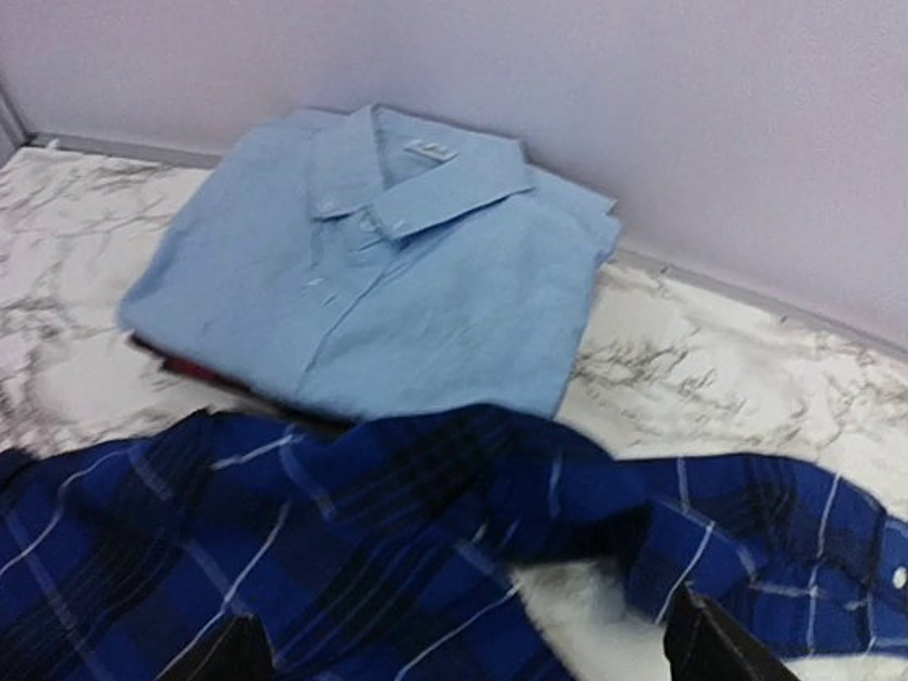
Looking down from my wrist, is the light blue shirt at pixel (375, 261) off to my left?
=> Yep
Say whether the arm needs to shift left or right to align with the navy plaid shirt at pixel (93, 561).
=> Left
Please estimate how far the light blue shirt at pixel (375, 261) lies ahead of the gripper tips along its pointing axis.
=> 252 mm
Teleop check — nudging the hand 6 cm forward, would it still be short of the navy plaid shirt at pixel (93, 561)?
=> Yep
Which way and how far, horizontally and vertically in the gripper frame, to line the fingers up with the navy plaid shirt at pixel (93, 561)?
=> 224 mm to the left and 151 mm down
